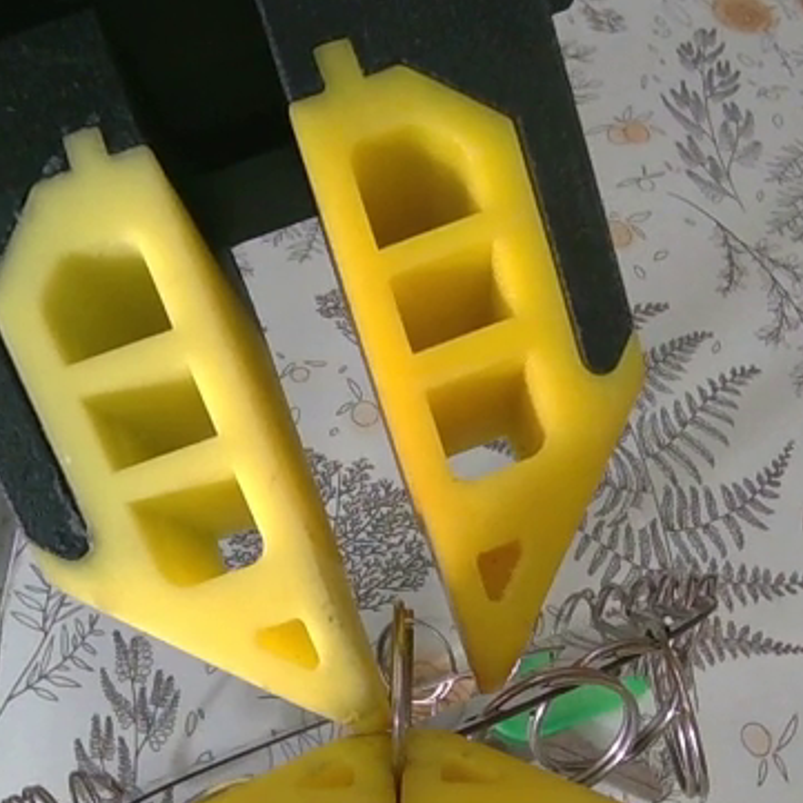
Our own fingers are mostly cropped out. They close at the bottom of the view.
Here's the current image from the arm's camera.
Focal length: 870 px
[request] Looking at the image, is the green key tag at <572, 699> situated on the gripper's left or right?
[reply] For the green key tag at <572, 699>, it's right.
[request] How much more must the gripper move forward for its fingers to be level with the green key tag at <572, 699>?
[reply] About 10.0 centimetres along the axis.
